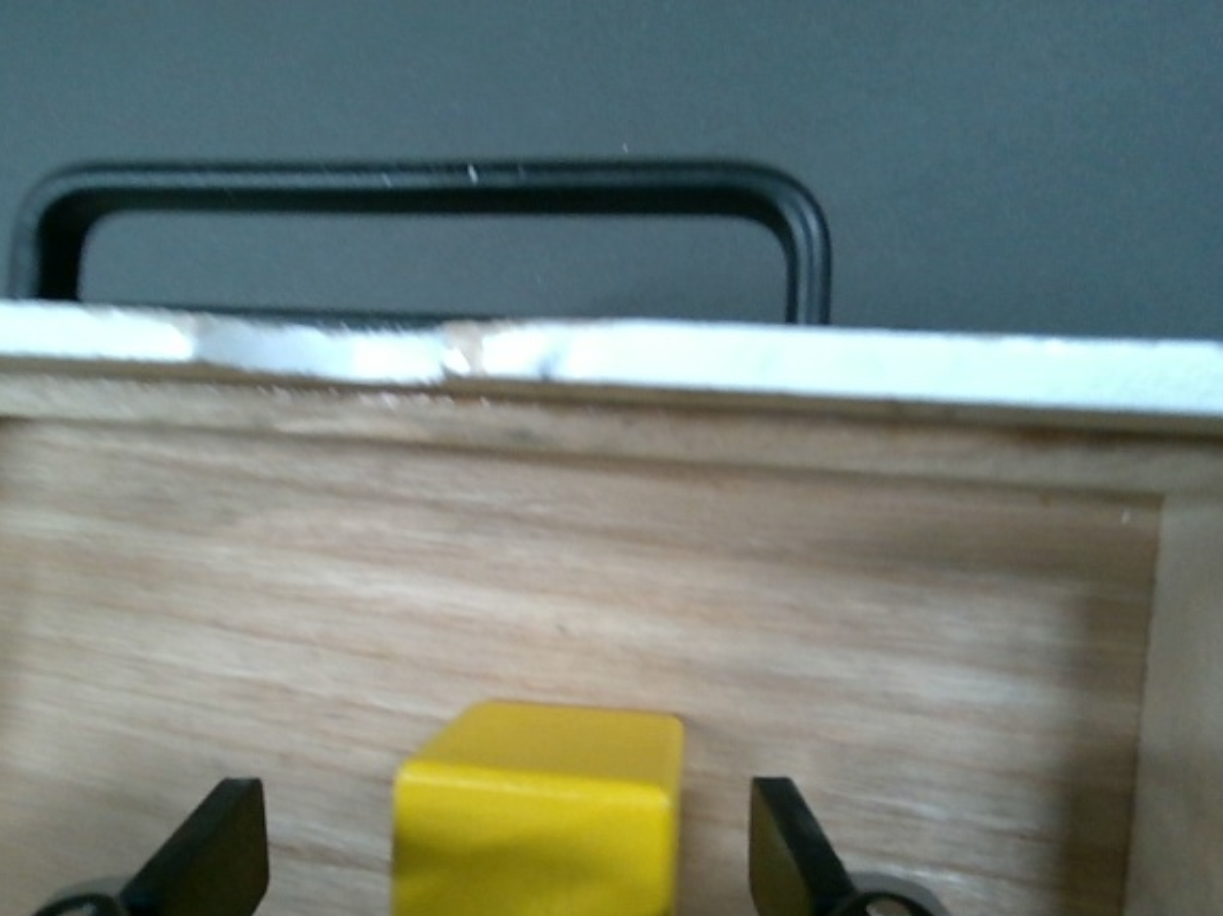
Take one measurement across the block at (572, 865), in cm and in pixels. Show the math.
Actual size: about 4.8 cm
Opposite edges: (394, 861), (677, 868)
Size in pixels = sqrt((677 - 394)^2 + (868 - 861)^2) = 283 px
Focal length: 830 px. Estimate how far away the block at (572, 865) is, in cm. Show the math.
Depth = focal length * actual size / size in pixels = 830 * 4.8 / 283 = 14.1 cm
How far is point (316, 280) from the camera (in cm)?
31.1
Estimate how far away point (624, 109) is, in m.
0.29
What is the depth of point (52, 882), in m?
0.21
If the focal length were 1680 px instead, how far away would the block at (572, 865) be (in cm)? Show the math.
Depth = focal length * actual size / size in pixels = 1680 * 4.8 / 283 = 28.5 cm
